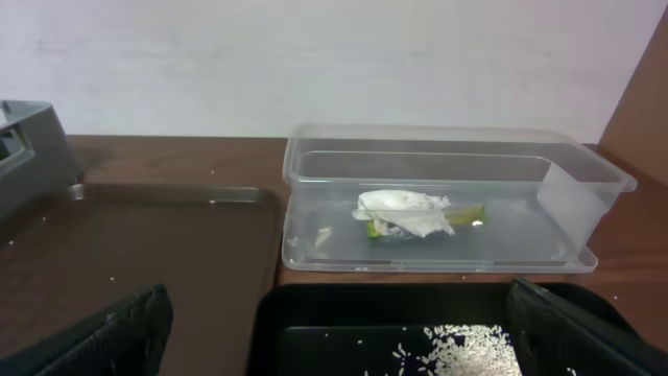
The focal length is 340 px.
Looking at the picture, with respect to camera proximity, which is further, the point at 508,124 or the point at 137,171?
the point at 508,124

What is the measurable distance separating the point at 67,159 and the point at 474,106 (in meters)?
0.630

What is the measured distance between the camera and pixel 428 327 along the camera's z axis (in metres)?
0.283

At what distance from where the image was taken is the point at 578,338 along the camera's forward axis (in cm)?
6.9

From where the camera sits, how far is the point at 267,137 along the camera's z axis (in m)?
0.612

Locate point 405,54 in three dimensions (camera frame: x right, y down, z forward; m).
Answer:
(0.119, -0.211, 0.541)

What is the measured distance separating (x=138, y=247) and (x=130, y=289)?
2.39 inches

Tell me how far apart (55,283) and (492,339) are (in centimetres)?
38.6

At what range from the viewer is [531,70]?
1.831 ft

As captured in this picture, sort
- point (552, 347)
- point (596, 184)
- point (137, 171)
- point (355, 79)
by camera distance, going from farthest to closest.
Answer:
point (355, 79), point (137, 171), point (596, 184), point (552, 347)

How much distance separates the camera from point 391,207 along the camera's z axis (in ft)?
1.245

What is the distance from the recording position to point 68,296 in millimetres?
295

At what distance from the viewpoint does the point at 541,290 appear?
8.4 cm

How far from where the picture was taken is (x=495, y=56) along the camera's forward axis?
54.6cm

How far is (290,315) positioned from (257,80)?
40.9 cm

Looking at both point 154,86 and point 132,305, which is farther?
point 154,86

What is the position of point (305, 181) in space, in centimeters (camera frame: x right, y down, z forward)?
(-2.2, -0.5, 29.5)

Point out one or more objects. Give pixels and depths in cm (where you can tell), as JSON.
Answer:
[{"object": "clear plastic tub", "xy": [565, 183]}, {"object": "crumpled white-silver wrapper", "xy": [405, 212], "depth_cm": 35.3}]
